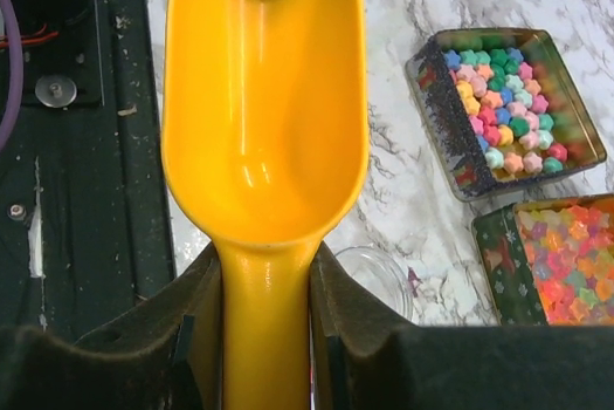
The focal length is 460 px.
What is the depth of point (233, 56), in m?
0.154
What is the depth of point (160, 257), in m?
0.357
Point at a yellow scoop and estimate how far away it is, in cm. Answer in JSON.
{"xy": [264, 132], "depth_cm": 15.0}
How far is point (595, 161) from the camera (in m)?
0.490
